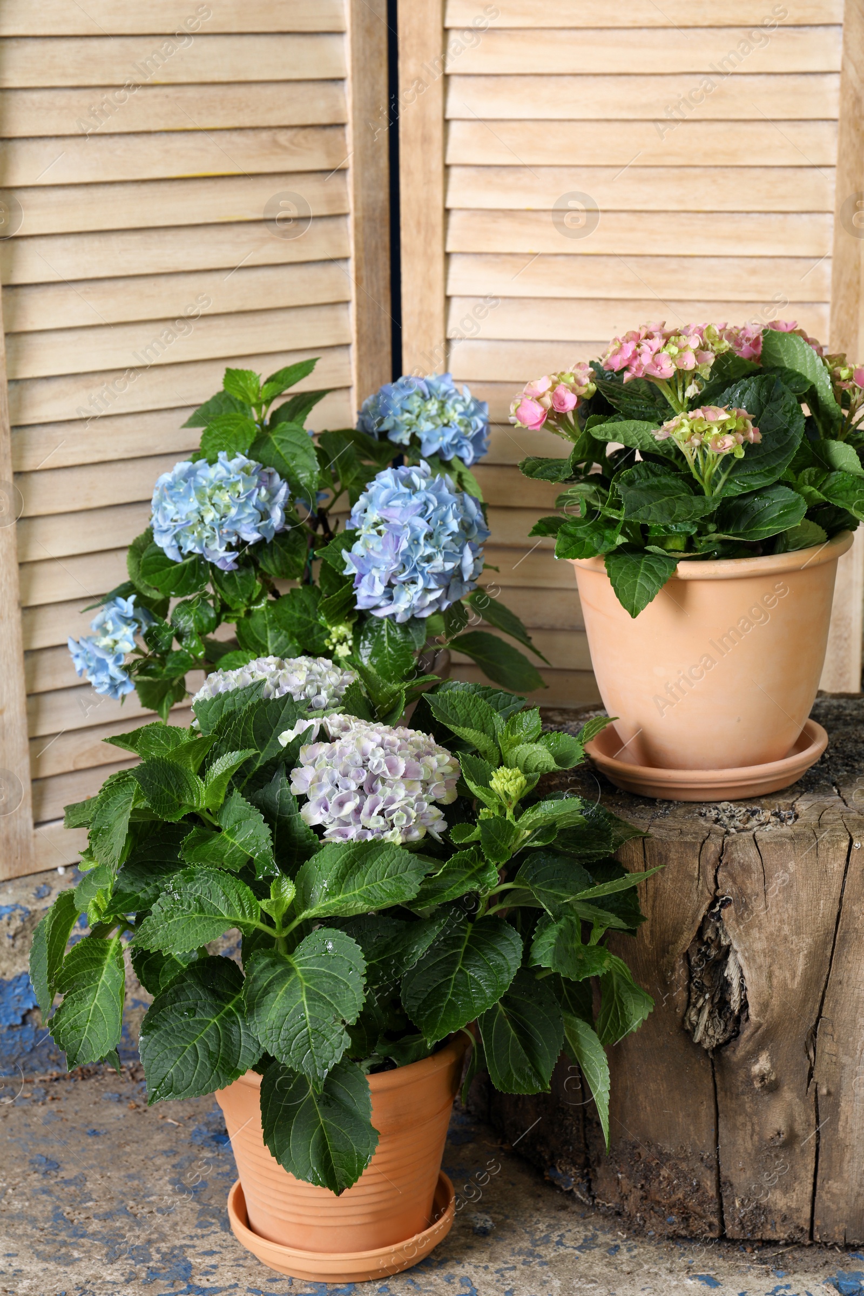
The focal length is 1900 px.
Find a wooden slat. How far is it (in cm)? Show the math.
Location: (641, 96)
Endpoints: (447, 96), (836, 96)
Size in the image = 836 - 447 = 389 px
Real size: about 36.8 cm
Distance = focal length * real size / size in the image = 1900 * 36.8 / 389 = 179.7 cm
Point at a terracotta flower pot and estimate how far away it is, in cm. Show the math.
Location: (714, 656)
Endpoints: (605, 705), (830, 601)
Size in the image = sqrt((830 - 605)^2 + (705 - 601)^2) = 248 px
Real size: about 20.0 cm
Distance = focal length * real size / size in the image = 1900 * 20.0 / 248 = 153.2 cm
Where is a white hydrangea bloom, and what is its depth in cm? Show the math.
Location: (375, 782)
Endpoints: (291, 774), (455, 789)
Size in the image = sqrt((455 - 291)^2 + (789 - 774)^2) = 165 px
Real size: about 12.1 cm
Distance = focal length * real size / size in the image = 1900 * 12.1 / 165 = 139.3 cm
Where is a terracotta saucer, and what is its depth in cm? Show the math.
Location: (707, 778)
Endpoints: (604, 773), (816, 760)
Size in the image = sqrt((816 - 604)^2 + (773 - 760)^2) = 212 px
Real size: about 17.6 cm
Distance = focal length * real size / size in the image = 1900 * 17.6 / 212 = 157.7 cm
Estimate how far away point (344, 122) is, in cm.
186.8
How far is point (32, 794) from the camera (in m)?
1.785
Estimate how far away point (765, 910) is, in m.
1.517
